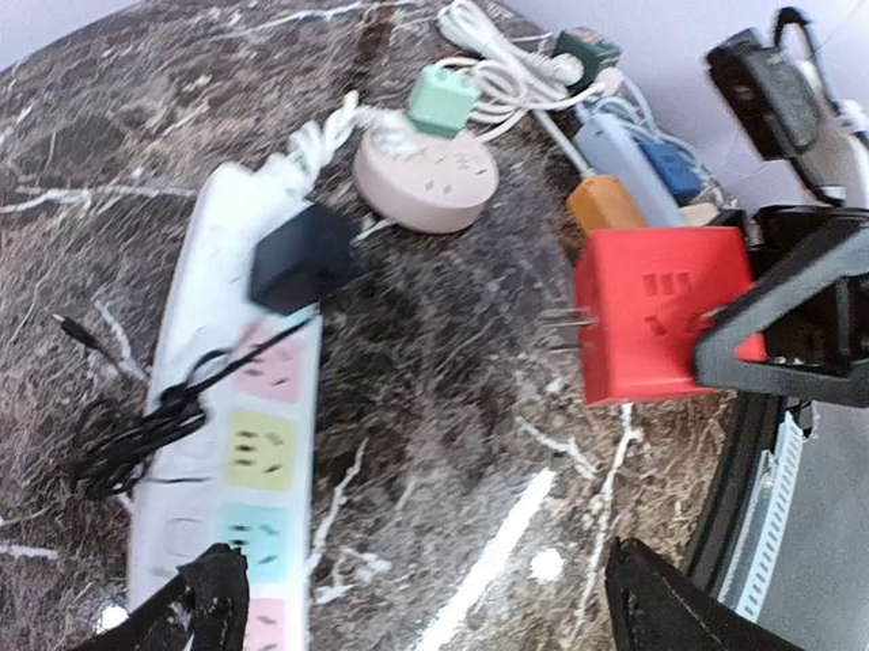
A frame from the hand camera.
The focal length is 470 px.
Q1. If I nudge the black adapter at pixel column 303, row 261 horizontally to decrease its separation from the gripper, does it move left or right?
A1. right

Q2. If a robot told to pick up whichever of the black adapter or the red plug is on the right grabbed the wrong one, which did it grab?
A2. the black adapter

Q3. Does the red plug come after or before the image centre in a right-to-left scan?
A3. before

